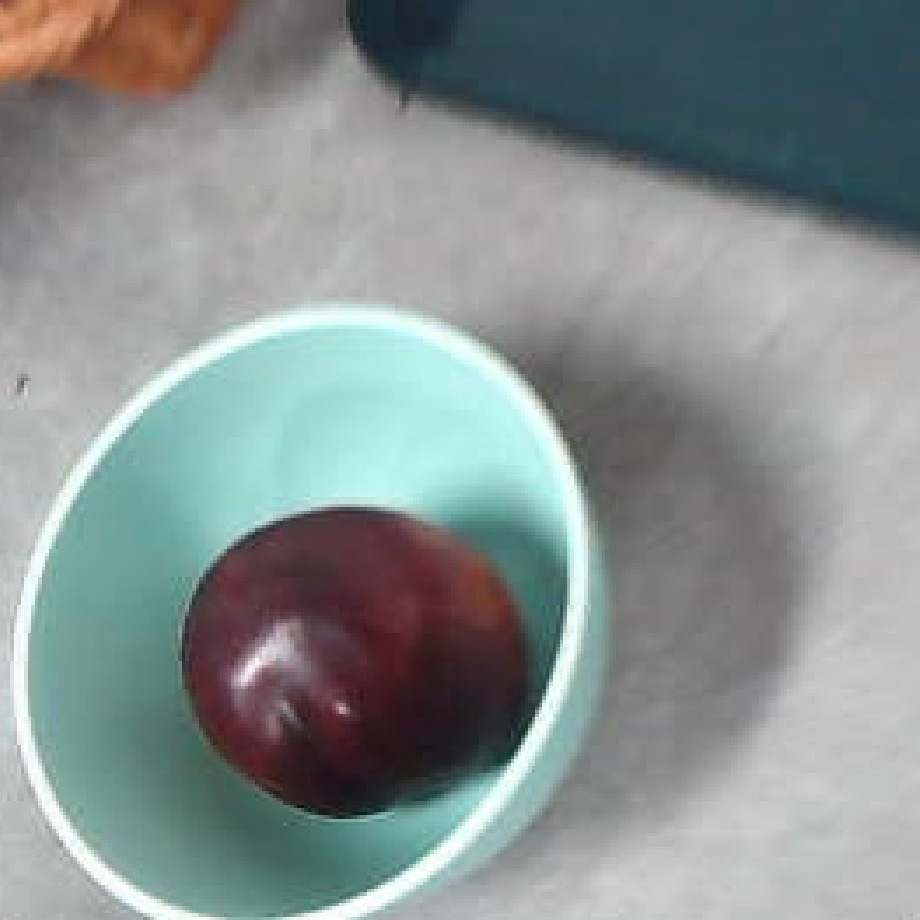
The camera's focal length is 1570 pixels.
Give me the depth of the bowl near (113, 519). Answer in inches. 12.5 inches.
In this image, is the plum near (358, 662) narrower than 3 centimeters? No.
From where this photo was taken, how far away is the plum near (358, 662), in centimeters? 27.8 centimeters.
